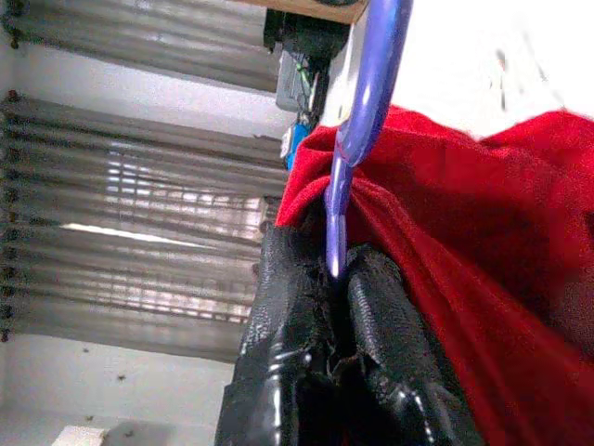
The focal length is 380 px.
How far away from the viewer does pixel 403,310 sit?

around 0.066 metres

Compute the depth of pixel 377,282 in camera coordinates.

around 0.072 metres

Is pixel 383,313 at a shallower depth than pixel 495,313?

yep

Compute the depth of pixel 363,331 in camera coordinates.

around 0.063 metres

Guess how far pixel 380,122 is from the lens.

around 0.066 metres

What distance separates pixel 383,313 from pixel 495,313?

around 0.044 metres

